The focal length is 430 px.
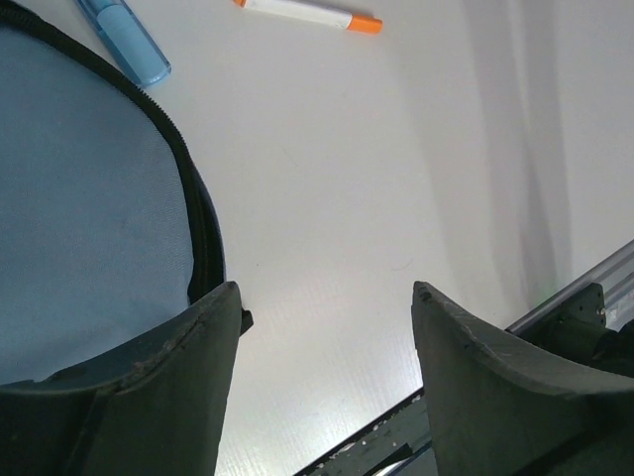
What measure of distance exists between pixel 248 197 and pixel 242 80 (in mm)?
85

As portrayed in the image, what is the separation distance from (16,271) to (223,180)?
0.147 m

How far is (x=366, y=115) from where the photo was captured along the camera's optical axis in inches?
14.30

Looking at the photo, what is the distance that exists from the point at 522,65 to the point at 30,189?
1.494 feet

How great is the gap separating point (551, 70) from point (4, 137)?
50.4 cm

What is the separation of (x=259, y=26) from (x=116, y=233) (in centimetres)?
19.3

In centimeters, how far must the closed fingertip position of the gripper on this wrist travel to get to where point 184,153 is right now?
12.9

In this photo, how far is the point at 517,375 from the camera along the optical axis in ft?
0.226

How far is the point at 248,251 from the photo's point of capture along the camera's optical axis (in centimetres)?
33.1

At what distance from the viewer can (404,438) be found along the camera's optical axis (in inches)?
16.81

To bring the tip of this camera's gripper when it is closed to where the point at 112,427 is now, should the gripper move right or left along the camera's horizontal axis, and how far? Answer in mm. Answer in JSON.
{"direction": "left", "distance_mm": 33}

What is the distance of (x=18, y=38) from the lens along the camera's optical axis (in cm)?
19.3

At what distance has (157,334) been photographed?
99 mm

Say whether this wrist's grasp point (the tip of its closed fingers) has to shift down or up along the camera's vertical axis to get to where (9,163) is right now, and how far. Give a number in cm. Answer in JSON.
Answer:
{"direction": "up", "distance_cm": 5.1}

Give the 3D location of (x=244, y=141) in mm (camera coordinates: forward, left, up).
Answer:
(319, 54, 72)

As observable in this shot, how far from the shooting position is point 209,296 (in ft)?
0.417

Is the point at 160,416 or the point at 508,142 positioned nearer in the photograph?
the point at 160,416

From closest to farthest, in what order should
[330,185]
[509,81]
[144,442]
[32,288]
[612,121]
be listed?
1. [144,442]
2. [32,288]
3. [330,185]
4. [509,81]
5. [612,121]

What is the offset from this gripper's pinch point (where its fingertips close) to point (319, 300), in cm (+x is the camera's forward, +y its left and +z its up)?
(21.6, 0.1, -3.6)

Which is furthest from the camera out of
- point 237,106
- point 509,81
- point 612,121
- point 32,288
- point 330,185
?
point 612,121

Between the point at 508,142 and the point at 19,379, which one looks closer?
the point at 19,379

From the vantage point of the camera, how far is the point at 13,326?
207 millimetres

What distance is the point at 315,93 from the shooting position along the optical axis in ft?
1.115

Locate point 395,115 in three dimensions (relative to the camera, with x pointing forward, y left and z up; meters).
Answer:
(0.377, -0.070, 0.109)

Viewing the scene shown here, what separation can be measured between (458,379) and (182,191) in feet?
0.586

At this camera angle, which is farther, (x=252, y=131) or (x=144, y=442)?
(x=252, y=131)

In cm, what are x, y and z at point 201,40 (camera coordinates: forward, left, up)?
(29.7, 8.0, 13.7)
